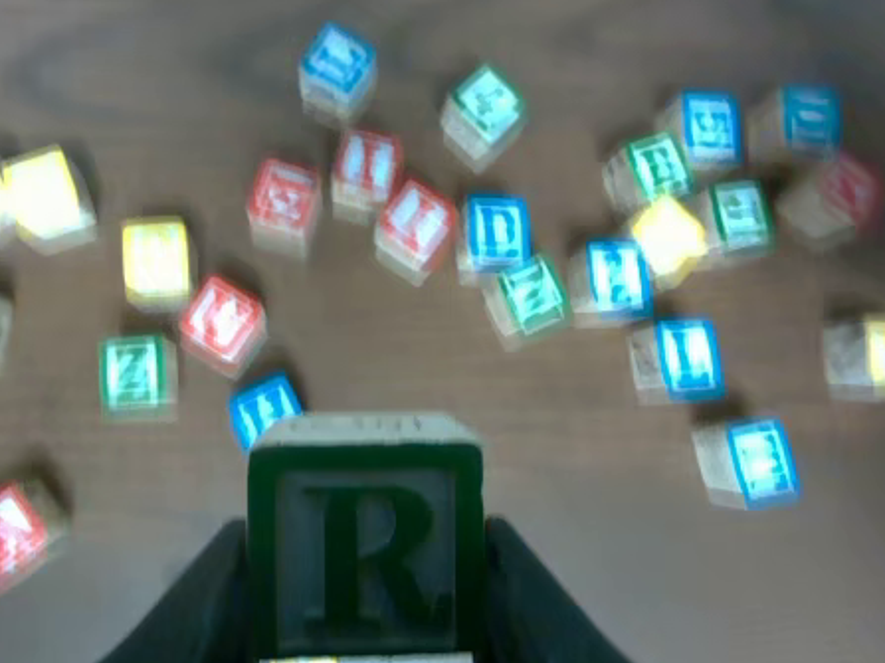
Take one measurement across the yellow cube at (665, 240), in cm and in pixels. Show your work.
True size ≈ 3.2 cm
Opposite edges: (645, 261), (690, 216)
Size in pixels = √((690 - 645)² + (261 - 216)²) = 64 px
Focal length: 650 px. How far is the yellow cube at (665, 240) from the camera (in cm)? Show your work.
Distance from the camera = focal length · true size / size in pixels = 650 · 3.2 / 64 = 32.5 cm
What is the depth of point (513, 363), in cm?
34.1
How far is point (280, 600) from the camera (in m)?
0.079
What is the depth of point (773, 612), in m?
0.332
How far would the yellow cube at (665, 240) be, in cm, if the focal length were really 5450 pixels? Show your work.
Distance from the camera = focal length · true size / size in pixels = 5450 · 3.2 / 64 = 272.5 cm
